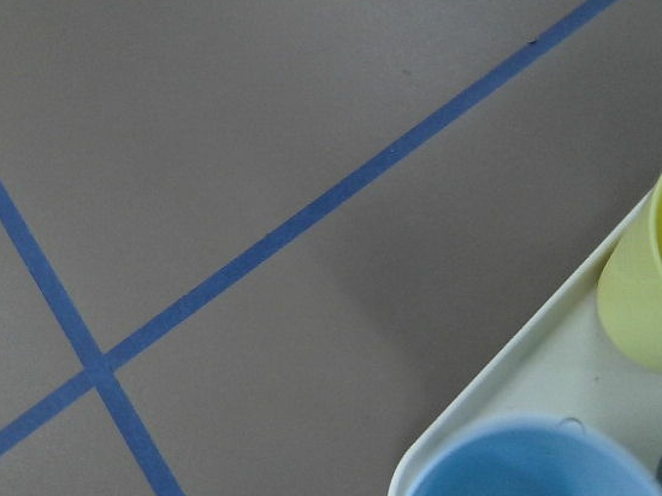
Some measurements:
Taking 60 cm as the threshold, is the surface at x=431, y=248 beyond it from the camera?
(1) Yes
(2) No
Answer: (2)
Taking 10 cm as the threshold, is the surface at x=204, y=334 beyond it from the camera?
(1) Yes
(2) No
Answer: (1)
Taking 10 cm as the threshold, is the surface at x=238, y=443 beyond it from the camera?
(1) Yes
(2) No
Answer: (1)
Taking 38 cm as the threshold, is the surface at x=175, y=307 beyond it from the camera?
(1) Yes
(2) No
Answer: (2)
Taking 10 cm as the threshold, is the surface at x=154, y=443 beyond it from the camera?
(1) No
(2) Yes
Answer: (2)
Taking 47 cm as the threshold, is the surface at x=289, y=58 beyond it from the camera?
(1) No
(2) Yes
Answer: (1)
